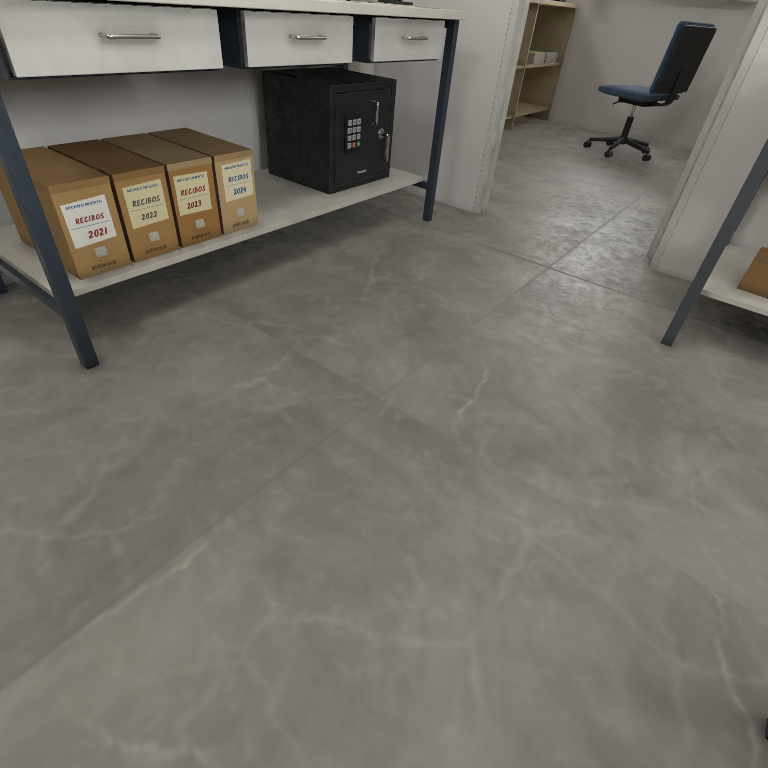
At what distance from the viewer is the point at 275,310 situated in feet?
5.45

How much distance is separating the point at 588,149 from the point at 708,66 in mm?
1218

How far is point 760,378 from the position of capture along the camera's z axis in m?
1.56

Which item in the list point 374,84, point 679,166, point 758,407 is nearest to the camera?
point 758,407

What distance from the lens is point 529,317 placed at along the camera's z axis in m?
1.76

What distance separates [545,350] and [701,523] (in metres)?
0.69

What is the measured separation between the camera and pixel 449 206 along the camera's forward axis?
2649 mm

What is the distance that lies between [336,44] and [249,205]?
574mm

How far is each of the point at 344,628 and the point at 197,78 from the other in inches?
79.57

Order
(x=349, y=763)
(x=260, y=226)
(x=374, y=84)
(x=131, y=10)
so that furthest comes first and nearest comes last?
(x=374, y=84) > (x=260, y=226) > (x=131, y=10) > (x=349, y=763)

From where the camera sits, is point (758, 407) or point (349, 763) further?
point (758, 407)

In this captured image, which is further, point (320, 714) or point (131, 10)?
point (131, 10)

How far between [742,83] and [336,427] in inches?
75.14

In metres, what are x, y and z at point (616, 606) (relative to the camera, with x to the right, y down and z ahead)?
(0.445, 0.426, 0.919)

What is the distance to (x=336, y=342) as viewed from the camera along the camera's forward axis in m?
1.54

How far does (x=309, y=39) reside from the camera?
140.1 cm

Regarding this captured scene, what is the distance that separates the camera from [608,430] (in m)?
1.31

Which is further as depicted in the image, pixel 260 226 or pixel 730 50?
pixel 730 50

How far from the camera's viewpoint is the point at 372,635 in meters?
0.84

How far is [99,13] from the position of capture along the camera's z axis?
1015 millimetres

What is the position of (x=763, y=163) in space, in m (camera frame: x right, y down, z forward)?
(1.029, -0.598, 1.303)

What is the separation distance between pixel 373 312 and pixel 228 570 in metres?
1.03

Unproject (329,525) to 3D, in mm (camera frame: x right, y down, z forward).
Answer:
(-115, 297, 1010)
